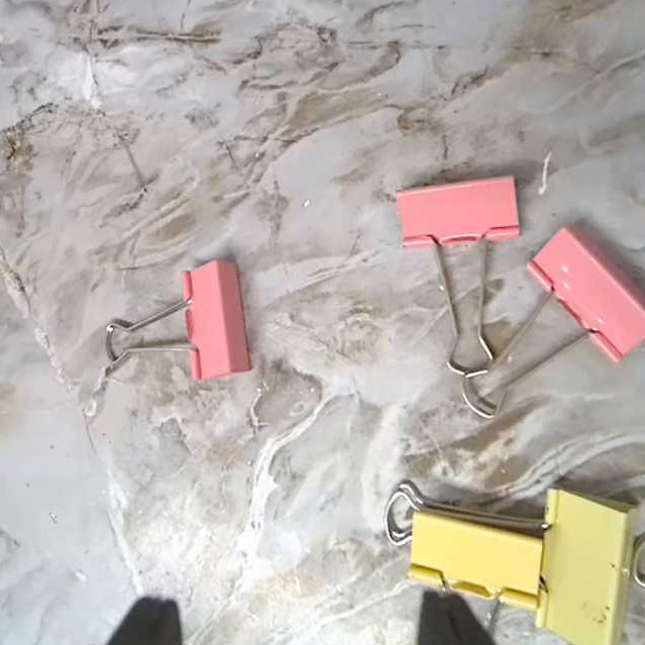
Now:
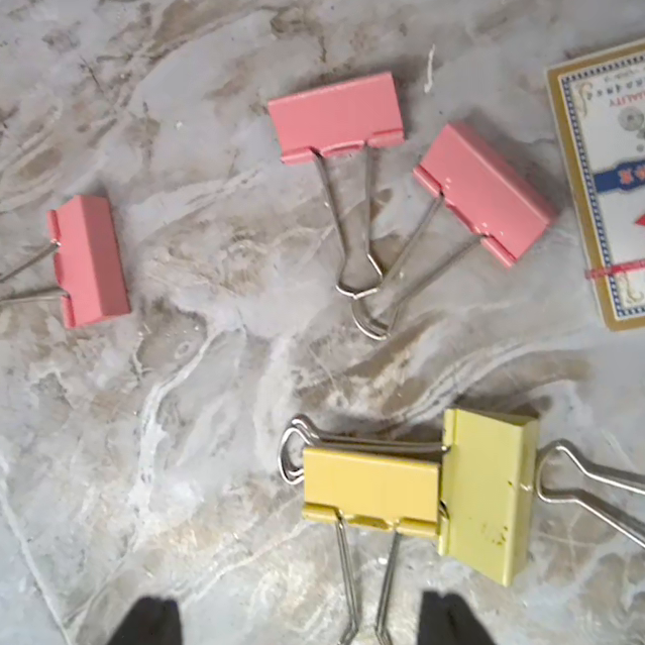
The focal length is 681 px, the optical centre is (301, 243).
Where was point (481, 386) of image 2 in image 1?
[582, 469]
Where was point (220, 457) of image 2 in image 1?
[328, 512]
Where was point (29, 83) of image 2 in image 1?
[170, 154]
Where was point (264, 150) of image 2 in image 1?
[386, 234]
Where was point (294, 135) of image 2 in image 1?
[416, 223]
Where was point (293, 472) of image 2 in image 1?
[398, 534]
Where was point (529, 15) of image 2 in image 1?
[641, 133]
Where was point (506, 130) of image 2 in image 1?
[614, 236]
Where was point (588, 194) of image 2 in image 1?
out of view
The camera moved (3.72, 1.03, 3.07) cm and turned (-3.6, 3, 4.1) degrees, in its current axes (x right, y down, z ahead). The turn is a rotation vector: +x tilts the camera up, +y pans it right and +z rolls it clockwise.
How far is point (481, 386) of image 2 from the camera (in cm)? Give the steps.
Match in image 1: (582, 469)
Lens distortion: small, but non-square pixels can throw off triangulation
Depth ≈ 25.7 cm
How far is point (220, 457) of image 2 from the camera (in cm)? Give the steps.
Match in image 1: (328, 512)
Lens distortion: small, but non-square pixels can throw off triangulation
Depth ≈ 28.4 cm
